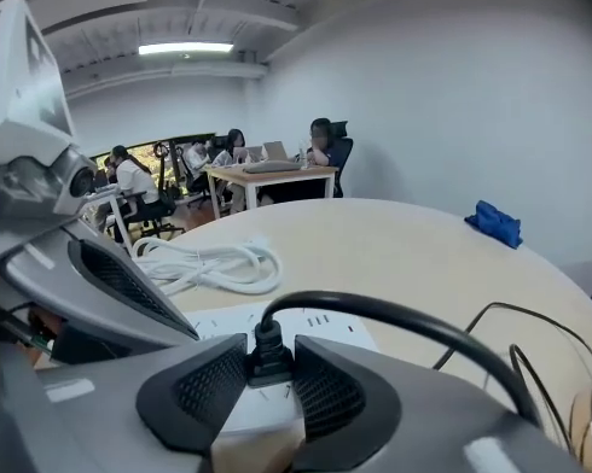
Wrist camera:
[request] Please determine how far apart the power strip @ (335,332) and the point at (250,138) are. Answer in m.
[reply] It's about 3.590 m.
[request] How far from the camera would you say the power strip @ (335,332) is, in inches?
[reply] 4.6 in, roughly.
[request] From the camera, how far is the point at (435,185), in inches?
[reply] Depth: 46.9 in.
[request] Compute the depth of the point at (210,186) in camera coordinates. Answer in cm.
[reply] It's roughly 173.7 cm from the lens.
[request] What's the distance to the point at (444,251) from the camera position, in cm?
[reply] Roughly 27.1 cm.
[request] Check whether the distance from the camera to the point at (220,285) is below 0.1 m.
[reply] Nope
